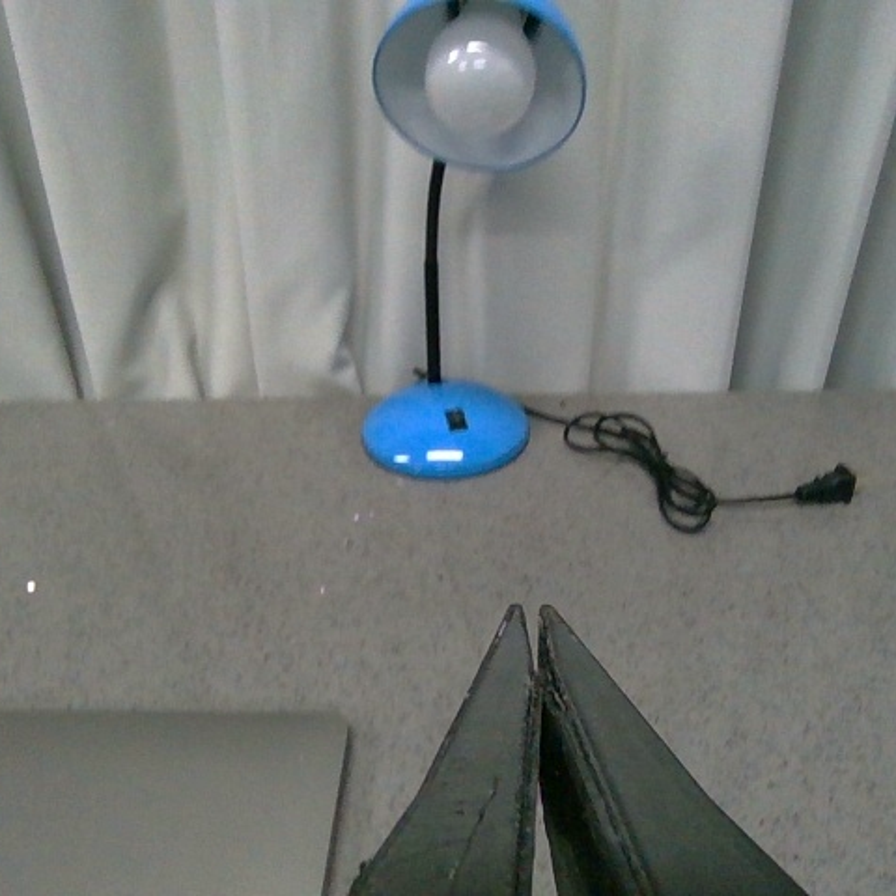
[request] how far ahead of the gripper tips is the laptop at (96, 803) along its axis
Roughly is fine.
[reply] Roughly 14 centimetres.
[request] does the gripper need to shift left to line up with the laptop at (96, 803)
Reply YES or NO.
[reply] YES.
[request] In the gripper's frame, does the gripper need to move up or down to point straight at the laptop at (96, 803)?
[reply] Down.
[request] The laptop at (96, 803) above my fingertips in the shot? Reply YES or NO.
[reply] NO.
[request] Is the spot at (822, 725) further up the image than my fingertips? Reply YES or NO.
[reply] NO.
